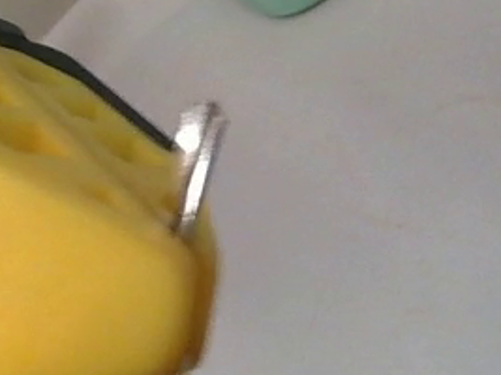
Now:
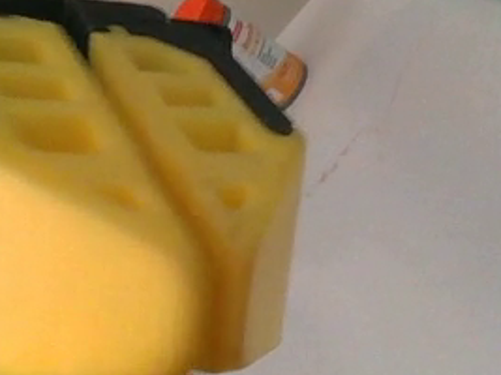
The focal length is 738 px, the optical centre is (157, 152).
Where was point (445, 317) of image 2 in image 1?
[227, 321]
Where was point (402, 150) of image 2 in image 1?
hidden
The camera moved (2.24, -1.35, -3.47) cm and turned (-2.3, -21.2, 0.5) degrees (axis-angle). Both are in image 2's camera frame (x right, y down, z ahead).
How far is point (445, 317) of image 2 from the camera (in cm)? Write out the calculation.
In image 1: (227, 321)
Lens distortion: small
Corrected for the turn = (227, 321) rotated by (2.3, 21.2, -0.5) degrees = (526, 305)
Shift in x = 526 − 445 = 81 px
Pixels from centre = 526 − 157 = 369 px
Depth = (focal length × move right − pixels from centre × move ahead) / shift = (738 × 2.24 − 369 × (-3.47)) / 81 = (1653.12 − (-1280.43)) / 81 = 2933.55 / 81 = 36.2 cm
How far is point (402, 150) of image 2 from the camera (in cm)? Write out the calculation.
In image 1: hidden, so can't triangulate
Depth ≈ 45.8 cm
